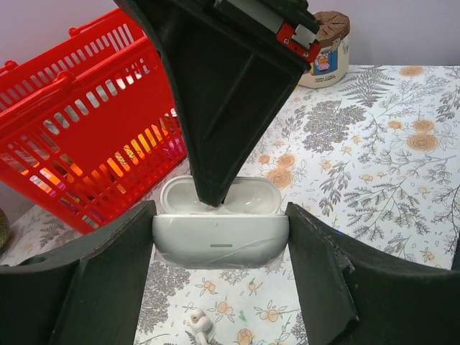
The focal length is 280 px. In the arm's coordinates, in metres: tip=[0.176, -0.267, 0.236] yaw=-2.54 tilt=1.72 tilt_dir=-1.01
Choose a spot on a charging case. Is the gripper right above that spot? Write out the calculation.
Charging case: pixel (221, 241)
Spot straight below the gripper: (223, 213)
Gap right in the picture ≈ 0.002 m
Gap up in the picture ≈ -0.024 m
Picture right, in the arm's axes = (cos(yaw), sin(yaw)) = (cos(-2.54), sin(-2.54)) = (-0.824, -0.566)
Picture up, in the arm's axes = (-sin(yaw), cos(yaw)) = (0.566, -0.824)
Move = gap right × picture right + gap up × picture up = 0.002 × (-0.824, -0.566) + (-0.024) × (0.566, -0.824) = (-0.015, 0.019) m
New position = tip + move = (0.176, -0.267) + (-0.015, 0.019) = (0.161, -0.248) m
Length of the move = √((-0.015)² + 0.019²) = 0.024 m
Lined up (within 0.02 m)? 0.024 ≥ 0.02, so no
